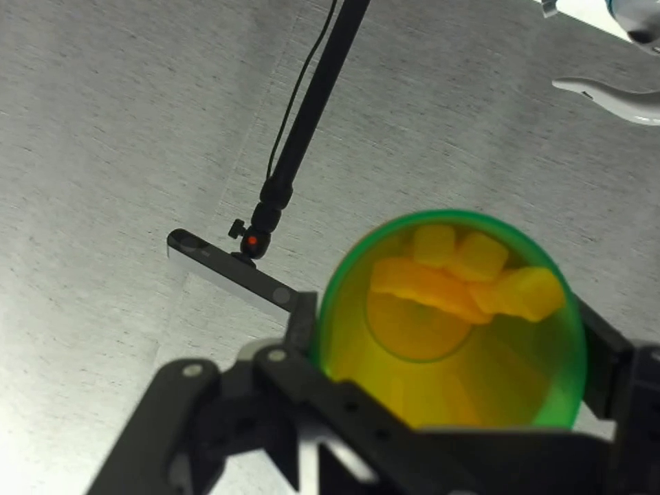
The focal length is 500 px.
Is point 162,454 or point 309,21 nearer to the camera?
point 162,454

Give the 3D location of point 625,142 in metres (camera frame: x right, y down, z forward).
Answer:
(0.530, -0.188, 0.899)

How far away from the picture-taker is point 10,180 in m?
1.16

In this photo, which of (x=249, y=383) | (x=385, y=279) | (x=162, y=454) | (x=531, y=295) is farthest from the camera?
(x=385, y=279)

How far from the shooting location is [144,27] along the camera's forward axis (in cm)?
102.3

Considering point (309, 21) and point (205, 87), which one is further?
point (205, 87)

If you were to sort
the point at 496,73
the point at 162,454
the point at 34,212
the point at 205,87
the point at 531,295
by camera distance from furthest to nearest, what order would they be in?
the point at 34,212, the point at 205,87, the point at 496,73, the point at 531,295, the point at 162,454

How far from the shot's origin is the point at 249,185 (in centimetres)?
105.0

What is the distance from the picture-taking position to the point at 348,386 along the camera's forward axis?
0.10 meters

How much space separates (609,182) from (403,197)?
0.37 meters

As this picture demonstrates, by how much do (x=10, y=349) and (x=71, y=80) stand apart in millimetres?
676

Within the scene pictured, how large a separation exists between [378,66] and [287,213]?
1.120ft

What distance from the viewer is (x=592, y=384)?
0.14 m

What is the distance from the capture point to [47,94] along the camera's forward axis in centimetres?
109.9

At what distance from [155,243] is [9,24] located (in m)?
0.55

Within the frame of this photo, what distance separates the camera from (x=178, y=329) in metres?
1.15

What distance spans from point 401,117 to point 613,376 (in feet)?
2.96

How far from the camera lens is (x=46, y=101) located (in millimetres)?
1103

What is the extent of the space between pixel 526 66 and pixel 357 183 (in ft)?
1.23

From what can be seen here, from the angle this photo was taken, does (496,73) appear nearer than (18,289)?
Yes

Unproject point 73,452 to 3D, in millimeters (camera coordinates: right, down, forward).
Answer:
(-647, 518, 1276)

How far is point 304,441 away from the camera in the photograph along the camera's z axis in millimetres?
98

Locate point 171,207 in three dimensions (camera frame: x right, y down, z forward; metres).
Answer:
(-0.342, -0.087, 1.093)
